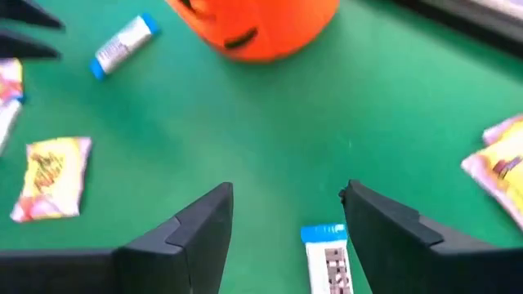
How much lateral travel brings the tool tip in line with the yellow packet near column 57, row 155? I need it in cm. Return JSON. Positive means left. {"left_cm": 23.3}
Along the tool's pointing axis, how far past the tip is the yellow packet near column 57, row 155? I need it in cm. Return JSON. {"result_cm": 16.2}
